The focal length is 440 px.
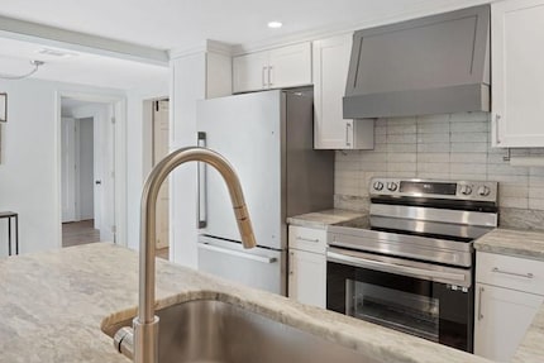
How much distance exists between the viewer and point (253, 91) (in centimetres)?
351

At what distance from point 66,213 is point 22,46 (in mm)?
5280

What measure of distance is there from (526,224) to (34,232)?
4575mm

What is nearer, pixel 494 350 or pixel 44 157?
pixel 494 350

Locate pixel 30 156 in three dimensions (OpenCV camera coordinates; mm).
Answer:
(-2692, -278, 4627)

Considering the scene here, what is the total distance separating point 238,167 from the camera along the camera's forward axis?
3086 mm

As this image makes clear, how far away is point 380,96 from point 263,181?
910 millimetres

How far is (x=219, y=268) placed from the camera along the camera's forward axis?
327 centimetres

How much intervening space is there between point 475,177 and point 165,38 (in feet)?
7.61

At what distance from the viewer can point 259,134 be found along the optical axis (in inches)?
117

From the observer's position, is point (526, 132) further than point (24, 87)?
No

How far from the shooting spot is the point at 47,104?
4.73 meters

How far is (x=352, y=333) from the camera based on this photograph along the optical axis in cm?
113

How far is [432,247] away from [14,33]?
9.20 ft

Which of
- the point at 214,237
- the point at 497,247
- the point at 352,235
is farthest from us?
the point at 214,237

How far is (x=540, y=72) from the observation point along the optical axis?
2.33 metres

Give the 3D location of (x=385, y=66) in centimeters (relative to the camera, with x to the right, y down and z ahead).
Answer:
(69, -71, 276)

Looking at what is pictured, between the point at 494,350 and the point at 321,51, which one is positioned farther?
the point at 321,51

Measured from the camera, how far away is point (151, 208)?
759mm

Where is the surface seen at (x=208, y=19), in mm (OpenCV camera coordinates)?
(-421, -1065, 2790)

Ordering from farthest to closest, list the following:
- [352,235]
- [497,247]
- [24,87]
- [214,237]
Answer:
[24,87] > [214,237] > [352,235] > [497,247]

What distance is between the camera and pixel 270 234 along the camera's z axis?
117 inches

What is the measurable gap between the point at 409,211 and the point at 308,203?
25.9 inches
